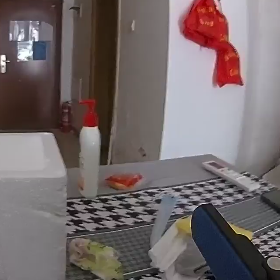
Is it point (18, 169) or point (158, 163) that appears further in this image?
point (158, 163)

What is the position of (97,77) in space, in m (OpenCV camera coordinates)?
(-0.462, -0.700, 2.893)

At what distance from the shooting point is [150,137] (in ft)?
5.954

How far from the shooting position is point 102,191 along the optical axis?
1.886ft

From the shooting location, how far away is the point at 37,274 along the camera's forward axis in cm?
27.1

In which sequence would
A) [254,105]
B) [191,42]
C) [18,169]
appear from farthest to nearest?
[254,105] → [191,42] → [18,169]

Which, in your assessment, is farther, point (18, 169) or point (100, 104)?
point (100, 104)

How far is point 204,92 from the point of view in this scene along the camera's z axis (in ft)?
5.668

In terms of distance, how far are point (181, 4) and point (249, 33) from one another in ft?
2.116

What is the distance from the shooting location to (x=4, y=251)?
0.247 metres

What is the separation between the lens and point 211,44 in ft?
5.167

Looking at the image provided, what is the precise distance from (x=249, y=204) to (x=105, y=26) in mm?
2665

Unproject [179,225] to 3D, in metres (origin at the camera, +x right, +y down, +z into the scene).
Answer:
(0.067, 0.136, 0.415)

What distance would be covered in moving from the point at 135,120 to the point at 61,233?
1.761 meters

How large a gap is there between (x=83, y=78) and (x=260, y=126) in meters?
2.163

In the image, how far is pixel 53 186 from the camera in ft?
0.820

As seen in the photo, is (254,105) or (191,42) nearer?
(191,42)

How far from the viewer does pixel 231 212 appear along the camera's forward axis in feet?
1.730

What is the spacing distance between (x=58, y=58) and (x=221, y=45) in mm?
2780

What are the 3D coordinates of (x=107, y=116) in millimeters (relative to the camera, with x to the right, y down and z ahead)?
(-356, -265, 2956)

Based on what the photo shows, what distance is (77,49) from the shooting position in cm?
343.8

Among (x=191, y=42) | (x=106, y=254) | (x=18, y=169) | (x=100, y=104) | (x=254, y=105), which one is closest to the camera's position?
(x=18, y=169)

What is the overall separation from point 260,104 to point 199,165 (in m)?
1.529
